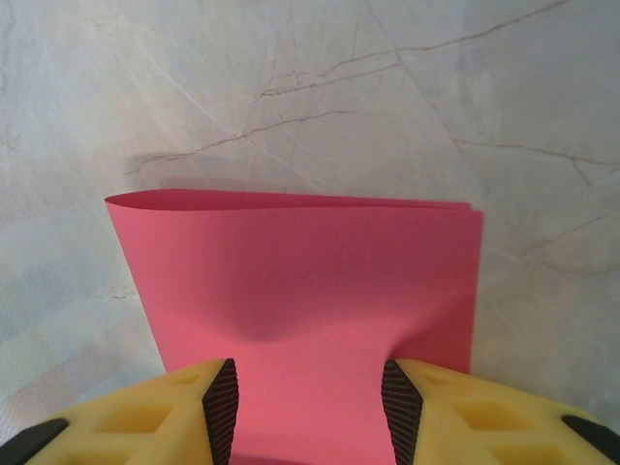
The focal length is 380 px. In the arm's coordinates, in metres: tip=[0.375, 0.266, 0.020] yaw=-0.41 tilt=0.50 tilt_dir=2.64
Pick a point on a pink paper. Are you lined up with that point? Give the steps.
Pink paper: pixel (311, 290)
Going straight down, the gripper lands at: (322, 362)
Error right in the image ≈ -0.002 m
Error up in the image ≈ 0.022 m
Image right, in the arm's axes = (cos(yaw), sin(yaw)) = (cos(-0.41), sin(-0.41)) = (0.917, -0.399)
Image up, in the arm's axes = (-sin(yaw), cos(yaw)) = (0.399, 0.917)
Move = error right * image right + error up * image up = -0.002 * (0.917, -0.399) + 0.022 * (0.399, 0.917) = (0.007, 0.021) m
New position = tip + move = (0.375, 0.266) + (0.007, 0.021) = (0.382, 0.287) m
Length of the move = sqrt(0.007^2 + 0.021^2) = 0.022 m
Lined up (within 0.02 m)? 0.022 >= 0.02, so no
